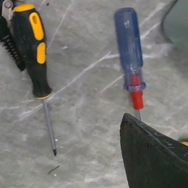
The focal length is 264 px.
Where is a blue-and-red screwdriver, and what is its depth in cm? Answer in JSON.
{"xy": [130, 54], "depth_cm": 25.0}
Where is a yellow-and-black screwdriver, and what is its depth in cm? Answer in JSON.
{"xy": [35, 54], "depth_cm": 22.2}
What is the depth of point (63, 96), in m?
0.267
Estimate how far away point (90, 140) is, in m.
0.291
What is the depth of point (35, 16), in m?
0.215
